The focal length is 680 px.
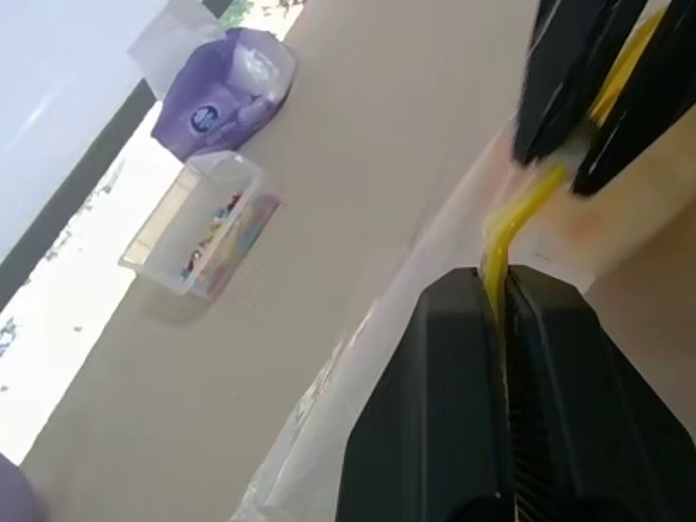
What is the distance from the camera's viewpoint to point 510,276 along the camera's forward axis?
9.1 centimetres

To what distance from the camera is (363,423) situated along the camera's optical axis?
0.233 ft

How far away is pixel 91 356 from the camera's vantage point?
532 millimetres

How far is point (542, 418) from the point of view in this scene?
6.8 cm

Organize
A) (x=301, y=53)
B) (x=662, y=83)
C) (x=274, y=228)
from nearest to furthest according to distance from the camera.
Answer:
1. (x=662, y=83)
2. (x=274, y=228)
3. (x=301, y=53)

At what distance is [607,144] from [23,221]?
82.1 cm

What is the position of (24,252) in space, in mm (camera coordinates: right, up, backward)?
(-367, 10, -812)

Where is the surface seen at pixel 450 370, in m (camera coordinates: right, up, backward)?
(0.011, -0.012, -0.071)

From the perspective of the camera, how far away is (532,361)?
72mm

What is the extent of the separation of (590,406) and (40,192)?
0.85 meters

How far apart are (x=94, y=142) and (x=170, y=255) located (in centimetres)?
44.0

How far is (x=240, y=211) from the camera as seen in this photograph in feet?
1.43

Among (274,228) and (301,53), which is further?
(301,53)

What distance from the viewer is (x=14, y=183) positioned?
807 mm

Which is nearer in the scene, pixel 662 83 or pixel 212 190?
pixel 662 83

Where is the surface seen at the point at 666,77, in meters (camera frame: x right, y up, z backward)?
(0.050, 0.029, -0.101)

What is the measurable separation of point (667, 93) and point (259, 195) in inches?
13.83

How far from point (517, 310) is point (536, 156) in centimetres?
3.7

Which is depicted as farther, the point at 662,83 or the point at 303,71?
the point at 303,71

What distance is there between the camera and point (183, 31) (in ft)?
1.86

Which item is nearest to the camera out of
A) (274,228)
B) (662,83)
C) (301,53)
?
(662,83)

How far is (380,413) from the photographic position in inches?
2.80

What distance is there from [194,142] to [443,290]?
0.51 metres
